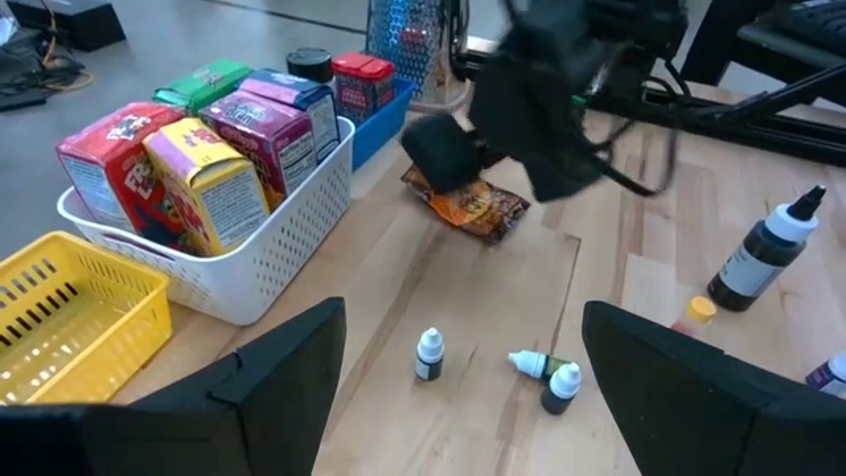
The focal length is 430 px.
Comparing the larger dark bottle and the white bin at (276, 251), the object at the smaller distance from the gripper's fingertips is the white bin.
In this image, the farther of the blue bin at (385, 113) and the orange-brown packet from the gripper's fingertips is the blue bin.
